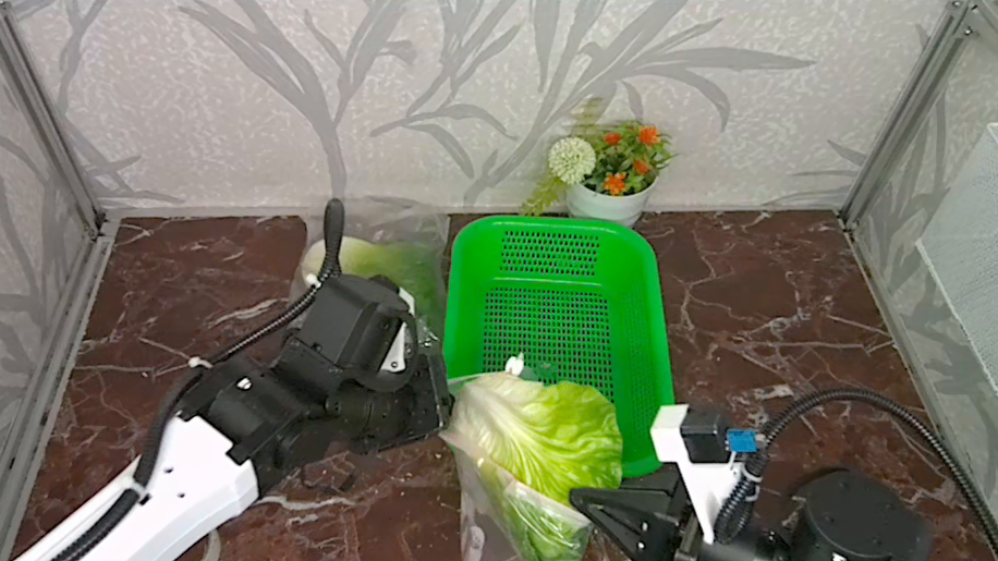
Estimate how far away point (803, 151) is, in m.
1.197
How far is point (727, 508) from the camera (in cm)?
53.1
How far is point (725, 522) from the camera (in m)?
0.533
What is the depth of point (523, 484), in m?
0.632
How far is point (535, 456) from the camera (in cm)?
62.9
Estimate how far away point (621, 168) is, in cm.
109.3
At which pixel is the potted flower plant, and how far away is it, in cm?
(608, 175), 110.1 cm
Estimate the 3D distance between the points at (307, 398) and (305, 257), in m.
0.596
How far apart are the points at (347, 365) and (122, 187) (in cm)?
80.9
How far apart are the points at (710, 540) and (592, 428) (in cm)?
11.5
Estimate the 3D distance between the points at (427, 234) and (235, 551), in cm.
47.4
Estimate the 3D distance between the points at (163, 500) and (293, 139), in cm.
77.8
